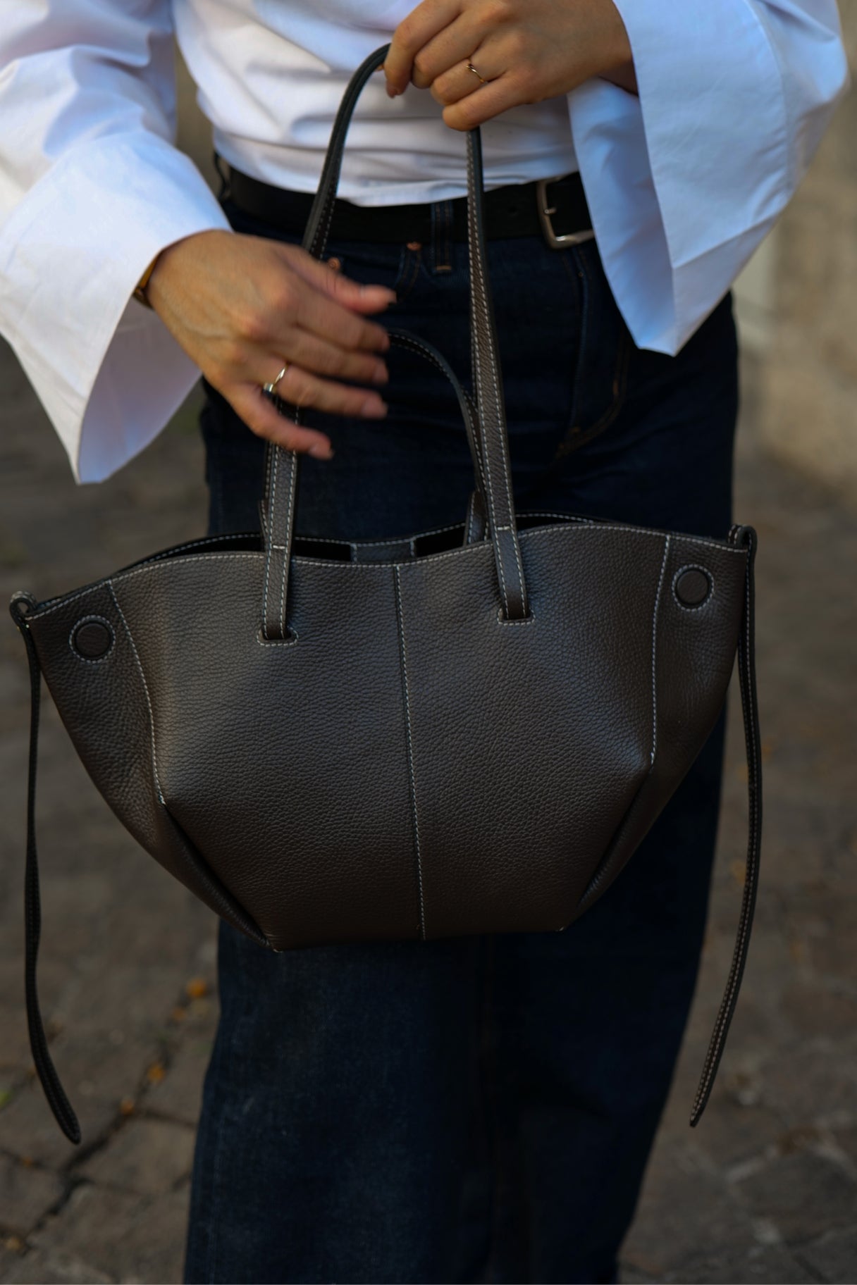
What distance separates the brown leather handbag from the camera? Close to 1.21 m.
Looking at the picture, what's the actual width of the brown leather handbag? Around 0.41 m across.
